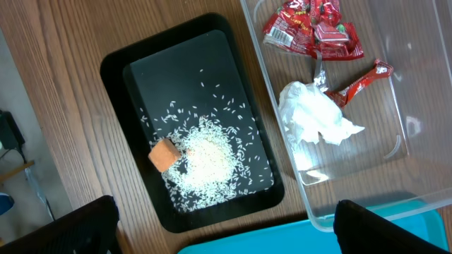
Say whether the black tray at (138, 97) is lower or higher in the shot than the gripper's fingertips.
Higher.
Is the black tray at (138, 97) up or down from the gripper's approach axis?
Down.
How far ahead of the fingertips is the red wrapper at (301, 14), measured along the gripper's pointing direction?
25.7 centimeters.
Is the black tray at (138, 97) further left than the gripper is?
Yes.
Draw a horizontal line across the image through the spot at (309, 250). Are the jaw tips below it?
No.
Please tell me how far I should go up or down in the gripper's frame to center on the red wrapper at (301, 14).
7.4 centimeters up.
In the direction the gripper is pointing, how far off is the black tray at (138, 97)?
25.9 centimeters.
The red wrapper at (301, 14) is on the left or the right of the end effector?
Right.
